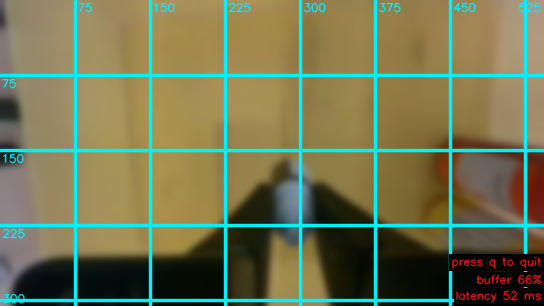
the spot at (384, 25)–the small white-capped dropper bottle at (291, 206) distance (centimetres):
14
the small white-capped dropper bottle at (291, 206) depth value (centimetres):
9
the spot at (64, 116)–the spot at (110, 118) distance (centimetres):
3
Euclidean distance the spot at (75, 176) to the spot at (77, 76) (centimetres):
7
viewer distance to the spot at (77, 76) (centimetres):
18
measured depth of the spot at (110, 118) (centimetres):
19
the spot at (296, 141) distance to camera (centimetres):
18
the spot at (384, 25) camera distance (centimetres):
17
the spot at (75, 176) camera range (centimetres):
19
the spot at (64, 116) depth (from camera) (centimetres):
19
